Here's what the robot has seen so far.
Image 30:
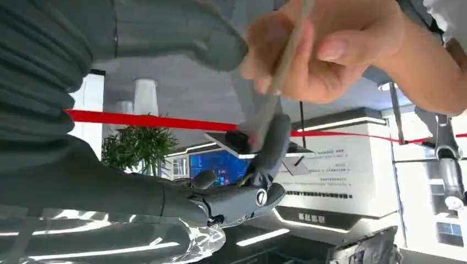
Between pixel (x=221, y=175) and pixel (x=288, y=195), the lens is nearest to pixel (x=288, y=195).
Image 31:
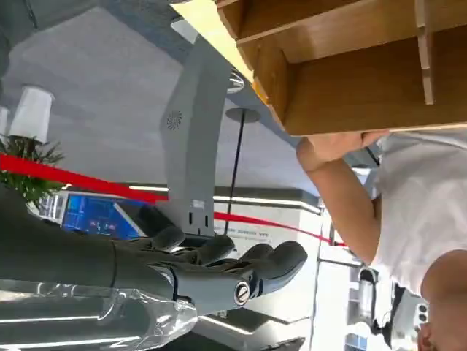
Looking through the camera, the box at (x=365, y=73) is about 0.2 metres away.
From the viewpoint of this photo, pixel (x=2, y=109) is 3.1 metres away.
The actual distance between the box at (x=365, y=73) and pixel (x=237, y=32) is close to 0.1 metres.
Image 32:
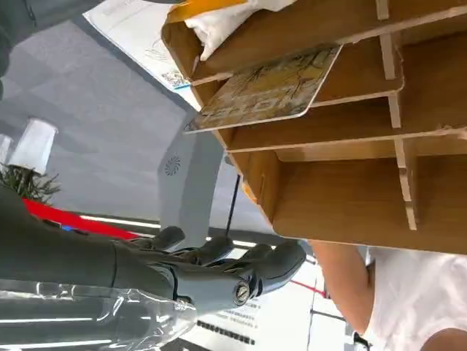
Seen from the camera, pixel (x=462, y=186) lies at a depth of 0.2 metres.
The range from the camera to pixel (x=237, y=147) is 0.2 metres.
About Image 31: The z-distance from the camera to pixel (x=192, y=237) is 1.2 metres.
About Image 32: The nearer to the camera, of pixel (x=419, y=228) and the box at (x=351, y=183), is pixel (x=419, y=228).
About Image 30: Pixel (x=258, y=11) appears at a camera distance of 1.3 metres.
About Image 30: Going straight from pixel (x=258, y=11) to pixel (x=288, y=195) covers 5.7 metres.
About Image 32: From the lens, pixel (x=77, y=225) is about 1.2 metres away.
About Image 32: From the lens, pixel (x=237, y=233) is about 6.1 metres away.
